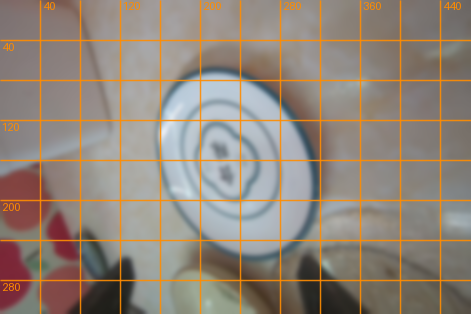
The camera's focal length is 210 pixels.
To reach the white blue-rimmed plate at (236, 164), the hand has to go right.
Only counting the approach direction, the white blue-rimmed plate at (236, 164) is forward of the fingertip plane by one hundred seventeen millimetres.
